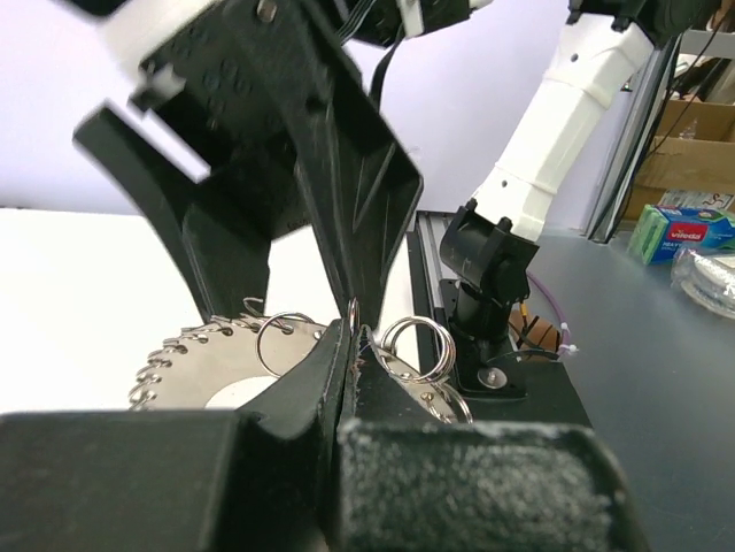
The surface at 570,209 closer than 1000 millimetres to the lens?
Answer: yes
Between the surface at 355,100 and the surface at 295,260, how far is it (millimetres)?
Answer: About 479 millimetres, straight-line.
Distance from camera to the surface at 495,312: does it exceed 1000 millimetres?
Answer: no
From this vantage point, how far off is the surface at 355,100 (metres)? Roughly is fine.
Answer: It's 0.18 metres away.
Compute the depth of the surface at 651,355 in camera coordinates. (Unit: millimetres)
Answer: It's roughly 519 millimetres from the lens.
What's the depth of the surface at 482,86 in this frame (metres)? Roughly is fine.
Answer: I'd say 0.66 metres.
